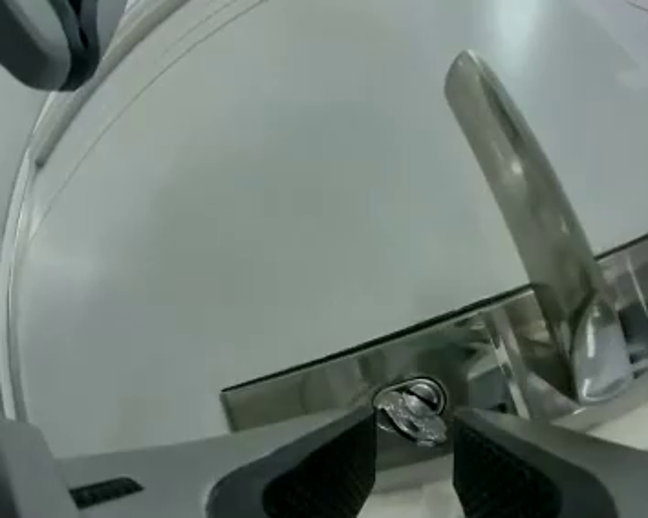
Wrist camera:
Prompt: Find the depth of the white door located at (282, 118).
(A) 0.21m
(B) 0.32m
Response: A

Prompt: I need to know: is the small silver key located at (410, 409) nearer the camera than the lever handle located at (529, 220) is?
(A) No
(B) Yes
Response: A

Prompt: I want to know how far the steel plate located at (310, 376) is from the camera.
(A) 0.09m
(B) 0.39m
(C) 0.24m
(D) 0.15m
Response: D

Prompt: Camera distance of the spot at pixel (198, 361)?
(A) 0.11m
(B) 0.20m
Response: B

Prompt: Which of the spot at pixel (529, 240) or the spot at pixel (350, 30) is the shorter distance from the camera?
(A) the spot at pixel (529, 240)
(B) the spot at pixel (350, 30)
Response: A

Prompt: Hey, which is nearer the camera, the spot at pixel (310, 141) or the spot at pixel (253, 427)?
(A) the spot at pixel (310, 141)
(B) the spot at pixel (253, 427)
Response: B

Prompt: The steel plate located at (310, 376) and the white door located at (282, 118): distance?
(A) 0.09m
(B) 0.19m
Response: B

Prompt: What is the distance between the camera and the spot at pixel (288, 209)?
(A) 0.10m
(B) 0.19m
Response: B

